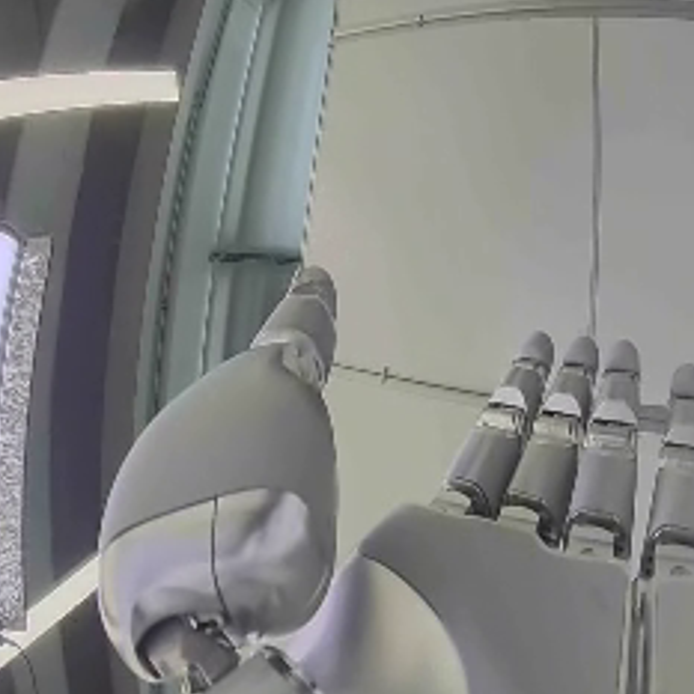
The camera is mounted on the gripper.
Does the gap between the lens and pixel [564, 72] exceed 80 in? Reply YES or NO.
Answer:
NO
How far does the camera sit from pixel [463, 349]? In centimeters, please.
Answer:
97.7 cm
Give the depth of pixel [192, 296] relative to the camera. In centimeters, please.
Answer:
173.8 cm
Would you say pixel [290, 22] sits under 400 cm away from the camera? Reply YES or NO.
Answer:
YES
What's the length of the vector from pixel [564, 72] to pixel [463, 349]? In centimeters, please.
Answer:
65.7 cm
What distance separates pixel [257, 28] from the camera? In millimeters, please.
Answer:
1887 mm
